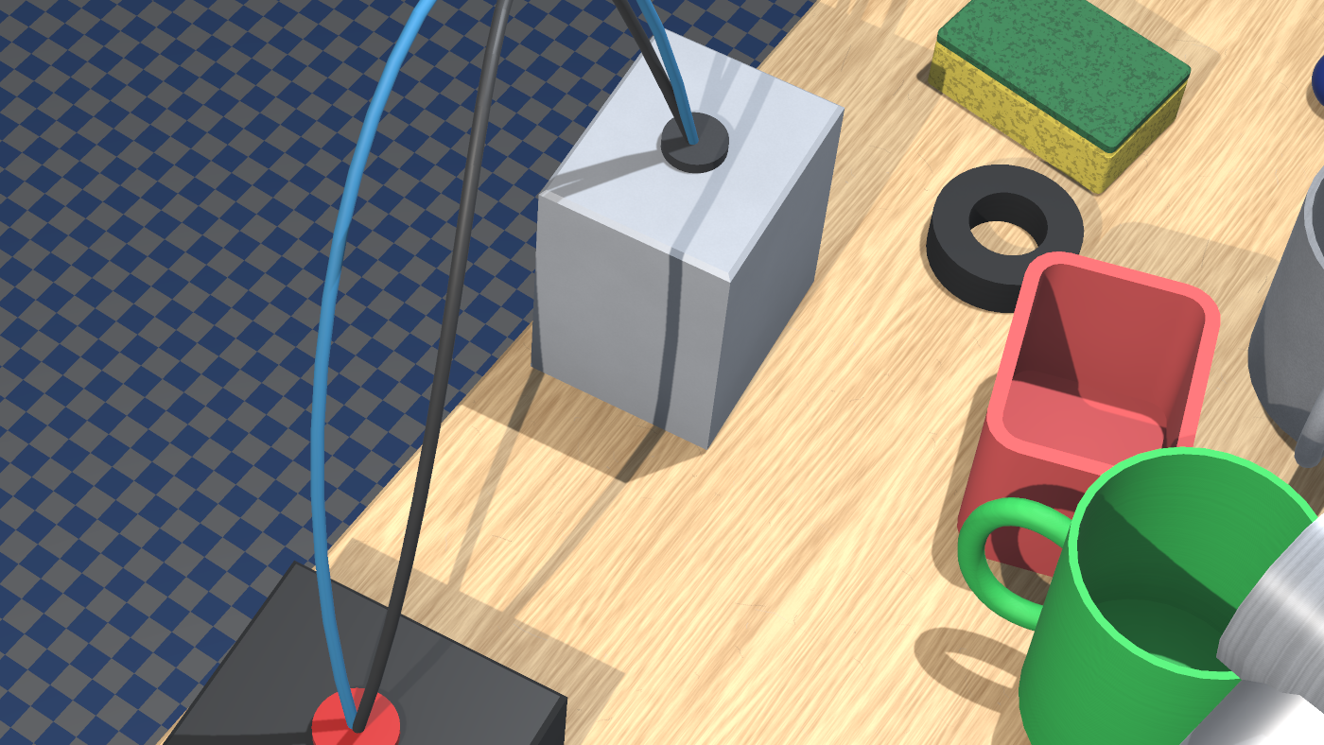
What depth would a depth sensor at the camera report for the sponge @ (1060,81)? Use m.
The depth is 1.20 metres.
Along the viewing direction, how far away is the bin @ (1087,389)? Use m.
It's about 1.15 metres away.
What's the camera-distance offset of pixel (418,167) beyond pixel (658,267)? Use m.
1.19 metres more distance.
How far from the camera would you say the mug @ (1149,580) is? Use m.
Around 1.08 metres.
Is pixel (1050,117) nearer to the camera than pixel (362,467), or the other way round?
Pixel (1050,117) is closer to the camera.
